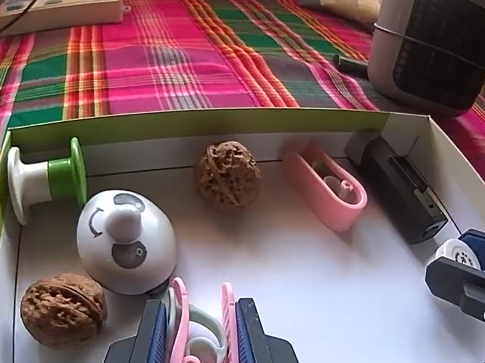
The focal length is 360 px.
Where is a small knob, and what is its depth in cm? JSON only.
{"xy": [121, 223], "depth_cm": 12.6}
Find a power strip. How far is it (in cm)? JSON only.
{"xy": [89, 5], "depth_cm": 28.9}
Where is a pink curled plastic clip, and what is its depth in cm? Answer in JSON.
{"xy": [329, 189], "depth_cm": 15.7}
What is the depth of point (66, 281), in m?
0.111
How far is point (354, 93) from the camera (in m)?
0.263
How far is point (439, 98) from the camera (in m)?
0.244
